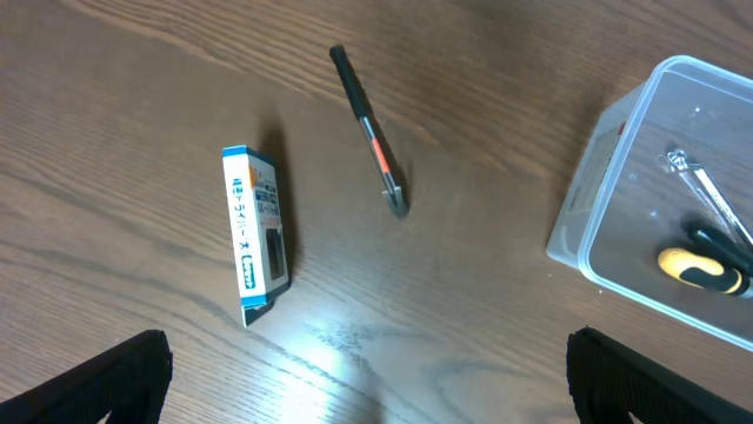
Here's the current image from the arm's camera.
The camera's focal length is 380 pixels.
- From the camera's view, the orange strip is on which side of the fat yellow-and-black handle: left or right? Return JSON.
- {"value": "left"}
- Scanning the gripper right-to-left across the camera view, does it line up with the fat yellow-and-black handle before or after crossing where it is now? Return JSON.
- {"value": "before"}
- With scissors working down from the picture's top, which of the fat yellow-and-black handle or the orange strip do they reach first? Return JSON.
- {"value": "the orange strip"}
